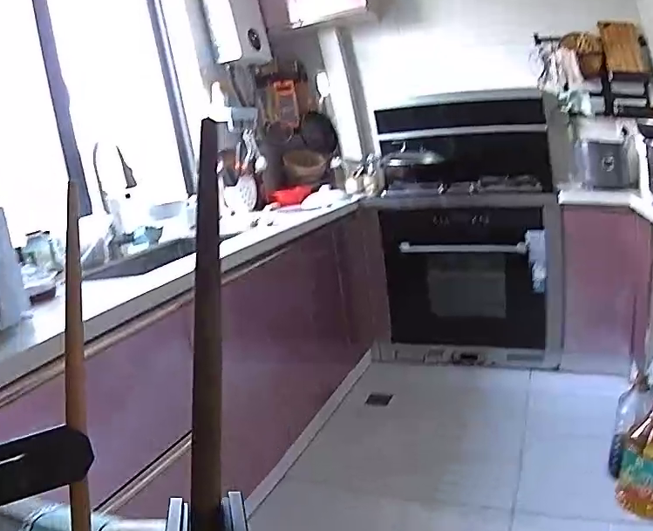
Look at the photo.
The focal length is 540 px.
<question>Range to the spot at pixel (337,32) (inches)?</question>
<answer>Roughly 107.5 in</answer>
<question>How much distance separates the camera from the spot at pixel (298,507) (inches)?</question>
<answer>Roughly 61.4 in</answer>
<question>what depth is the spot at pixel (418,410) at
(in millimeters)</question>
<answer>Roughly 2094 mm</answer>
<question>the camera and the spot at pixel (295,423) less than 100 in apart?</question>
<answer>Yes</answer>
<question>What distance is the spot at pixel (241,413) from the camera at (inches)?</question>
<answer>Roughly 57.1 in</answer>
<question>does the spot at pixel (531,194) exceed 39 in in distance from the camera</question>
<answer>Yes</answer>
